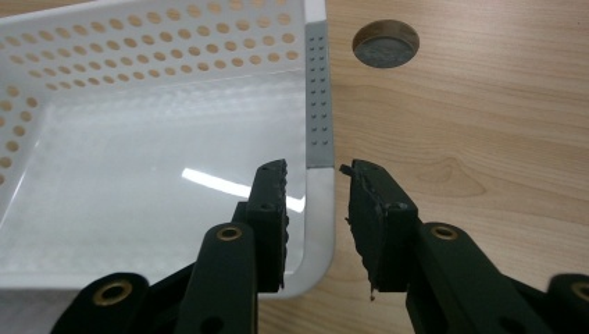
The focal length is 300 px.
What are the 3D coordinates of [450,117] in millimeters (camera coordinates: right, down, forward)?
(103, -32, 197)

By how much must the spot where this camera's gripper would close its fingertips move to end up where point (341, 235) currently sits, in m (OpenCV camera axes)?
(0.019, 0.035, 0.067)

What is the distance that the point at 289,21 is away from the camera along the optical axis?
0.196 meters

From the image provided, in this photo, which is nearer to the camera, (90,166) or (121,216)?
(121,216)

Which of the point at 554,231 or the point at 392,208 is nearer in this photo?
the point at 392,208

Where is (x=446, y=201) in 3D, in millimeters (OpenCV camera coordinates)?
(90, 20, 176)

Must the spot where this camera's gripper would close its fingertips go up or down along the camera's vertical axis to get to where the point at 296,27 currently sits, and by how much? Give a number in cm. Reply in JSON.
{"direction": "up", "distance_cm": 9.8}

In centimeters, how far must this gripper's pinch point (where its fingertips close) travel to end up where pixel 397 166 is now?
9.7

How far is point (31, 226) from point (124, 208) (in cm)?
7.6

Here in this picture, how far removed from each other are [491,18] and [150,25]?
0.245 m

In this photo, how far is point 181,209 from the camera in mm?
203

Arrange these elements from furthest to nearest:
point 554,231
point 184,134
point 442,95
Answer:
1. point 184,134
2. point 442,95
3. point 554,231

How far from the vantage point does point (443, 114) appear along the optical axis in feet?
0.653

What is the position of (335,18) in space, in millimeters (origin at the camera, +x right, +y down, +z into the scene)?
(35, -124, 252)

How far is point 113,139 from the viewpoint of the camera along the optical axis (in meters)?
0.238

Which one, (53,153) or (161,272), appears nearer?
(161,272)

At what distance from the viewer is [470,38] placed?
0.219 meters

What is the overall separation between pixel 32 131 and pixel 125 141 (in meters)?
0.088

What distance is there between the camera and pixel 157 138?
0.758 feet

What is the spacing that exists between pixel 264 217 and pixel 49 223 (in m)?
0.227

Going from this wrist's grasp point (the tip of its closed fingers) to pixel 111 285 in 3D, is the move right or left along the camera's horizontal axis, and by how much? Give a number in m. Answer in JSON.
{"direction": "left", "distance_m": 0.043}

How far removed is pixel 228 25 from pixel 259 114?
0.205 ft

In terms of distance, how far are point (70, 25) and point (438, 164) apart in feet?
0.857

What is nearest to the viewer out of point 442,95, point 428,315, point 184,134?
point 428,315

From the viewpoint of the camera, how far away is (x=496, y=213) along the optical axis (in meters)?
0.169

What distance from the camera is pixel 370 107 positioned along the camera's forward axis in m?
0.212

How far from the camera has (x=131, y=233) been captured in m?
0.203
